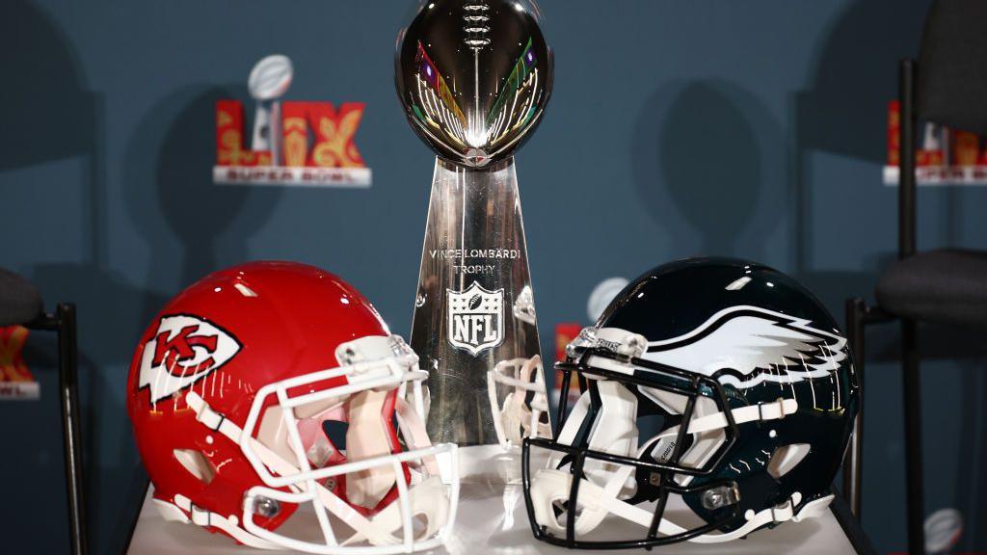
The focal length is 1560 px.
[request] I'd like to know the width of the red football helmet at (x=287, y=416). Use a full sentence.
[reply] Measured across, the red football helmet at (x=287, y=416) comes to 0.26 m.
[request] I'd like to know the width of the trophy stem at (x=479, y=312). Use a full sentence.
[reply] From the image, the width of the trophy stem at (x=479, y=312) is estimated at 0.13 m.
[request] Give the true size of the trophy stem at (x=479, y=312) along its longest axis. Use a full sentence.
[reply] Taking its longest dimension, the trophy stem at (x=479, y=312) measures about 0.33 m.
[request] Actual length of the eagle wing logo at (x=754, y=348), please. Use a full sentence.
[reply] The longest measurement of the eagle wing logo at (x=754, y=348) is around 0.19 m.
